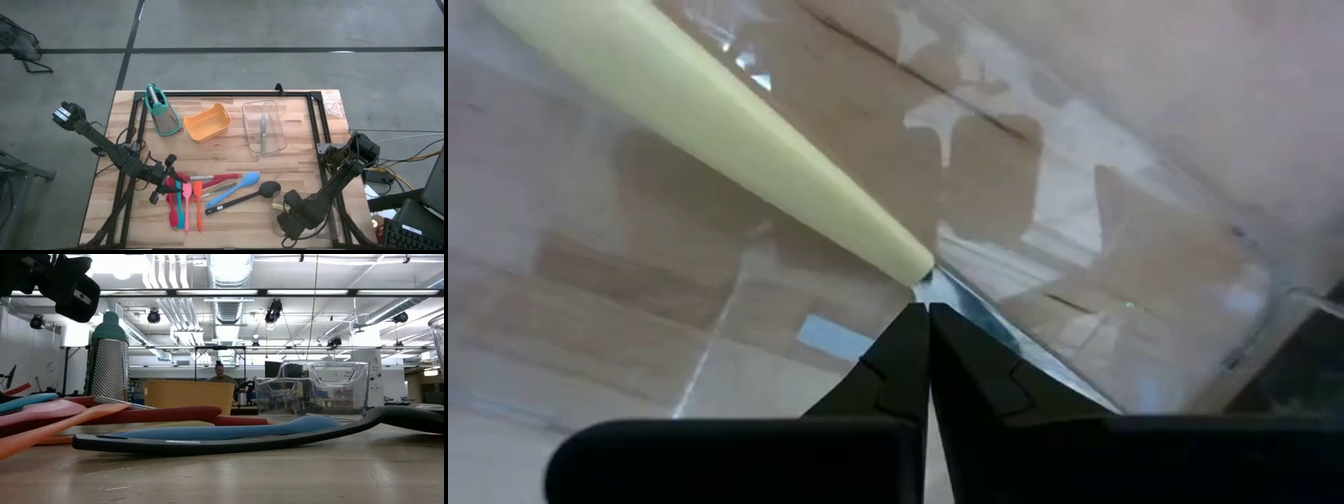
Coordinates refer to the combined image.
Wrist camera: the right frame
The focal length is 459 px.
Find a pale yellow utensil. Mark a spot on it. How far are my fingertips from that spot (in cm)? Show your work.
Where the fingertips would meet: pixel (937, 327), depth ≈ 10.9 cm
Pale yellow utensil: pixel (714, 119), depth ≈ 9.6 cm
Ahead = object depth - fingertip depth = 9.6 - 10.9 = -1.3 cm
Right of the fingertips ≈ -4.8 cm
Down from the fingertips ≈ -4.6 cm
Distance = √(ahead² + right² + down²) = √((-1.3)² + (-4.8)² + (-4.6)²) = 6.8 cm
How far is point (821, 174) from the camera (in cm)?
10.6
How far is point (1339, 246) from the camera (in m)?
0.144
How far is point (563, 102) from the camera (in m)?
0.097
